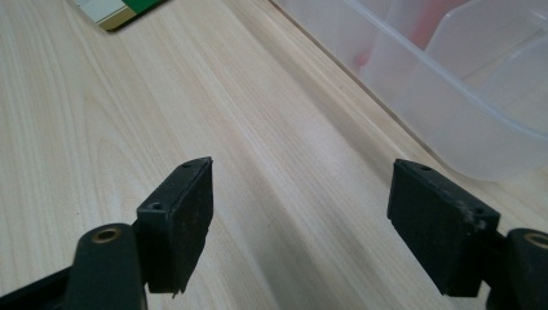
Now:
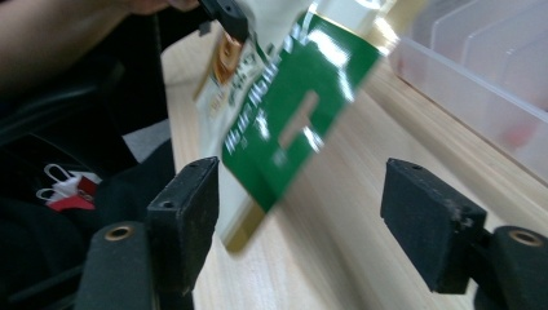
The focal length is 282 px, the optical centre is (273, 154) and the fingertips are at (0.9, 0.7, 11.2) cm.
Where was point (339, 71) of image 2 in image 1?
out of view
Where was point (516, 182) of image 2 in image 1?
[360, 103]
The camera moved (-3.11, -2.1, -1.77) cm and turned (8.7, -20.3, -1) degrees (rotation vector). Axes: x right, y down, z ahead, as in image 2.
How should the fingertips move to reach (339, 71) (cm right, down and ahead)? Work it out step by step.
Match in image 1: out of view, so can't triangulate
Estimated depth ≈ 11.5 cm
Right of the camera = (x - centre x) · depth / focal length = (339 - 273) · 11.5 / 282 = 2.7 cm
Down from the camera = (y - centre y) · depth / focal length = (71 - 154) · 11.5 / 282 = -3.4 cm
From the fingertips = (right, down, depth) - fingertips = (2.7, -3.4, 11.5) - (0.9, 0.7, 11.2) = (1.8, -4.1, 0.3) cm
Between the fingers? no
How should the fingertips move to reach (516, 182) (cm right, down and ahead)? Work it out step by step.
Match in image 1: (360, 103)
Lens distortion: small
Without the rotation = (360, 103) rotated by (-8.7, 20.3, 1) degrees = (487, 144)
Shift in y = 144 - 182 = -38 px
Pixels from centre = 144 - 154 = -10 px
Depth = (focal length · move down - pixels from centre · move ahead) / shift = (282 · (-2.1) - (-10) · (-1.77)) / (-38) = (-592.2 - 17.7) / (-38) = -609.9 / (-38) = 16.1 cm
Right of the camera = (x - centre x) · depth / focal length = (516 - 273) · 16.1 / 282 = 13.9 cm
Down from the camera = (y - centre y) · depth / focal length = (182 - 154) · 16.1 / 282 = 1.6 cm
From the fingertips = (right, down, depth) - fingertips = (13.9, 1.6, 16.1) - (0.9, 0.7, 11.2) = (13.0, 0.9, 4.9) cm
Between the fingers? no
